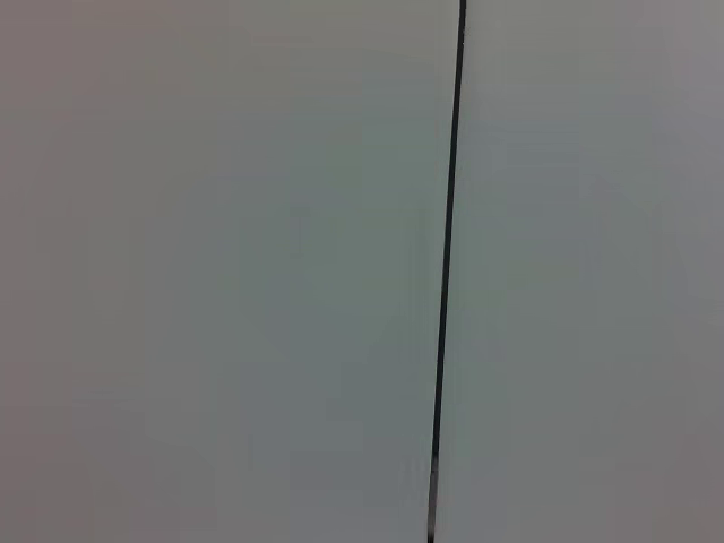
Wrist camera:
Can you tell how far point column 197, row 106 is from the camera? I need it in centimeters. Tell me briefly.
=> The distance from the camera to point column 197, row 106 is 48.5 cm.
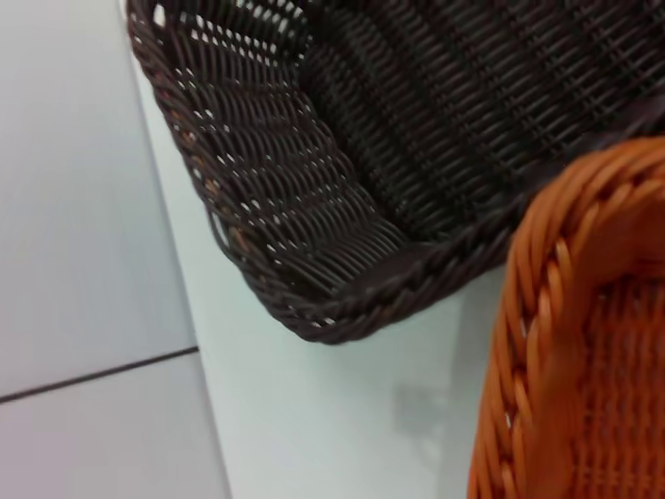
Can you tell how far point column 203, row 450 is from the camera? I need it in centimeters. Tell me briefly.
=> The distance from the camera to point column 203, row 450 is 42.8 cm.
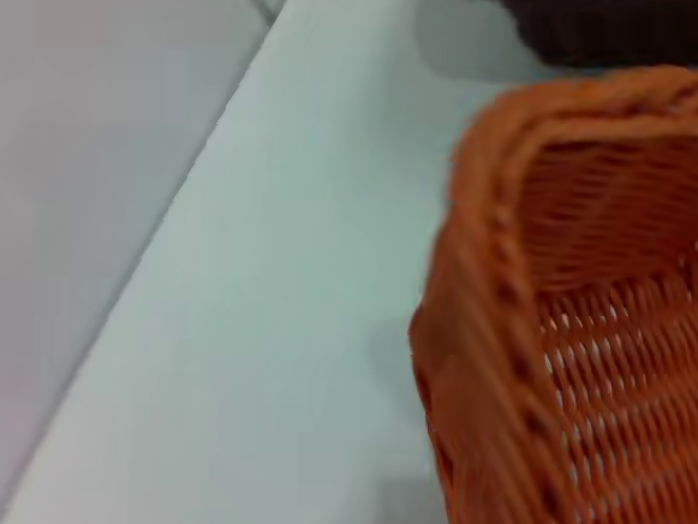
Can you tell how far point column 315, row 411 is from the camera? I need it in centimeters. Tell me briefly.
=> The distance from the camera to point column 315, row 411 is 37.9 cm.
